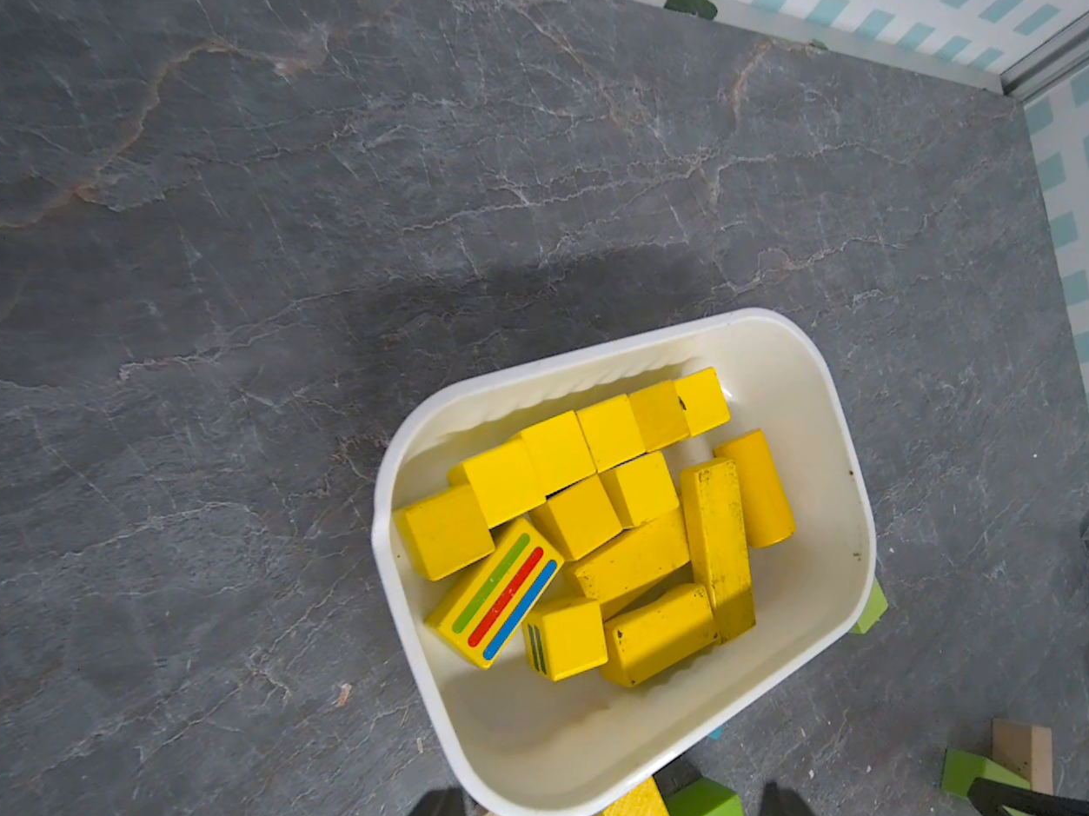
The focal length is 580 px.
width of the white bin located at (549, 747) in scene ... 6.4 inches
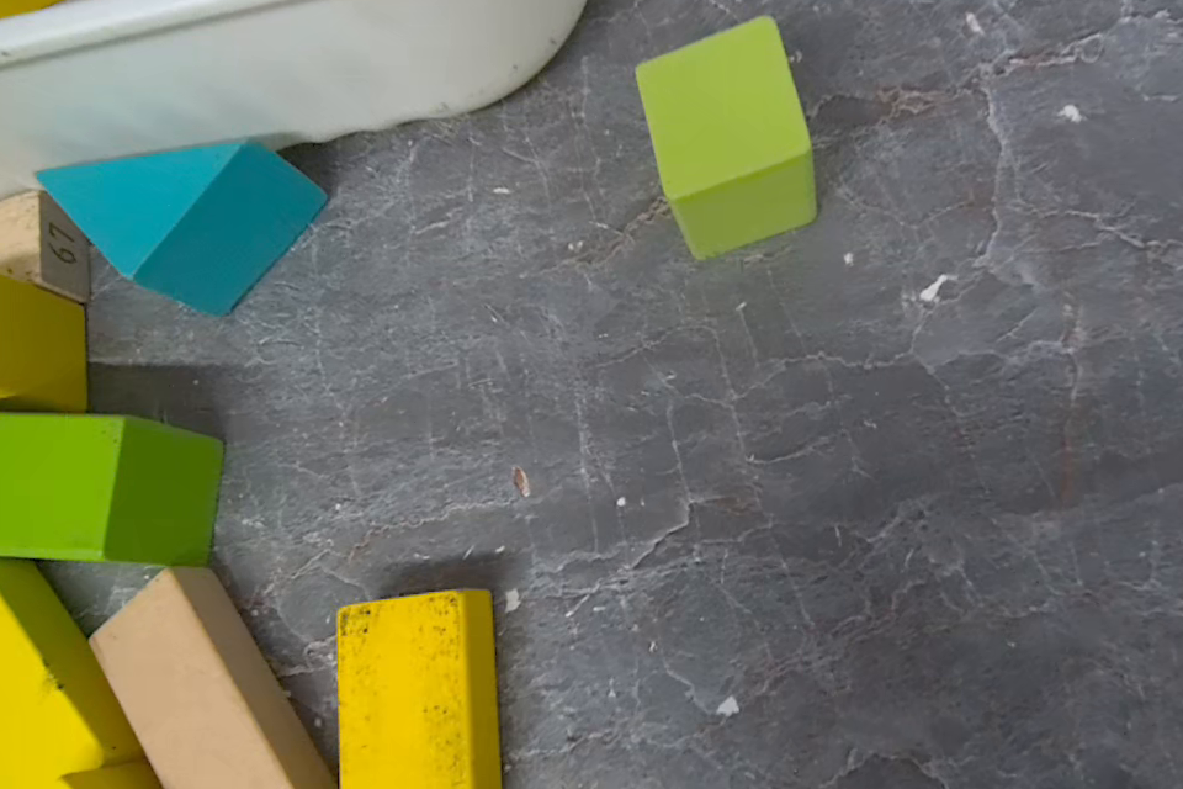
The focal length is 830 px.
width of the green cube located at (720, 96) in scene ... 1.2 inches
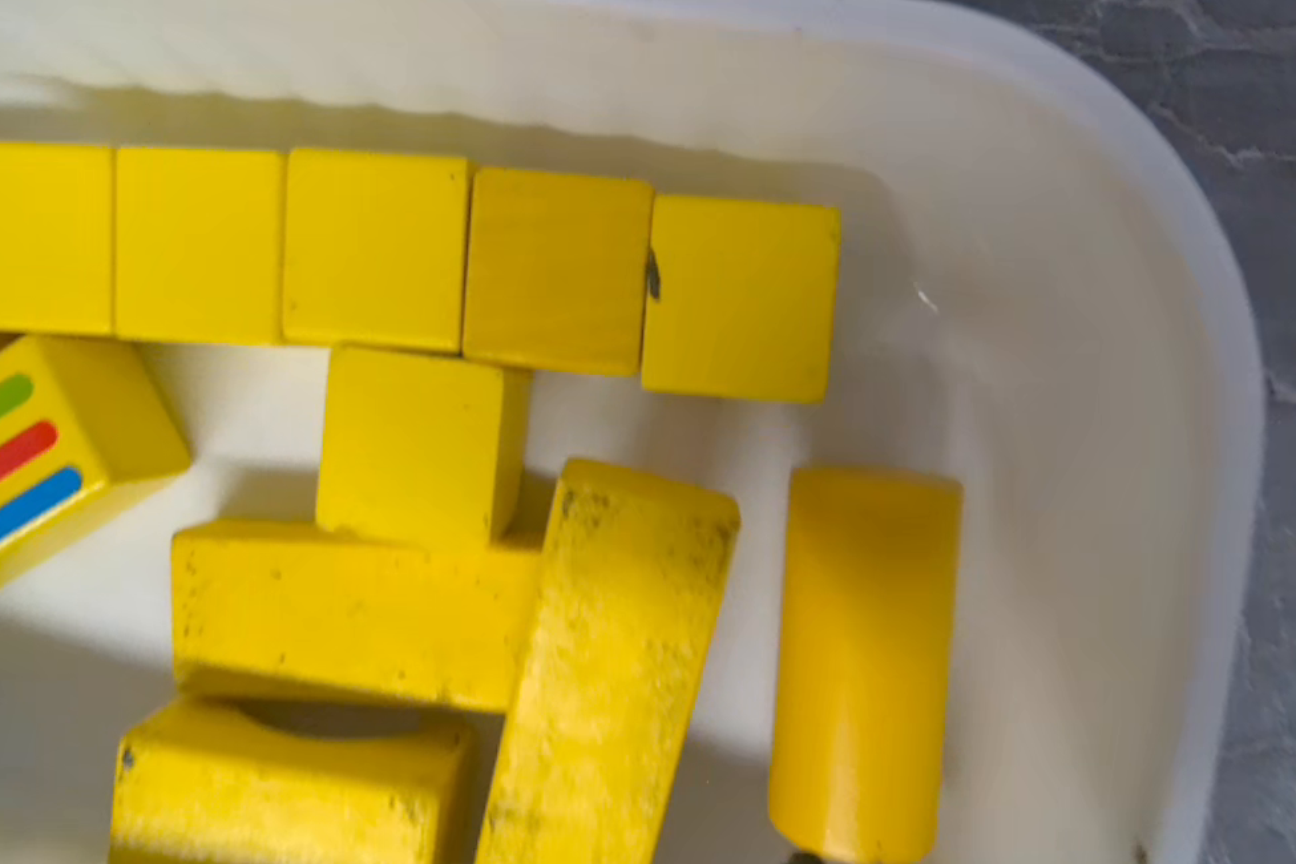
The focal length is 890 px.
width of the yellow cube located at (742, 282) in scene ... 1.2 inches
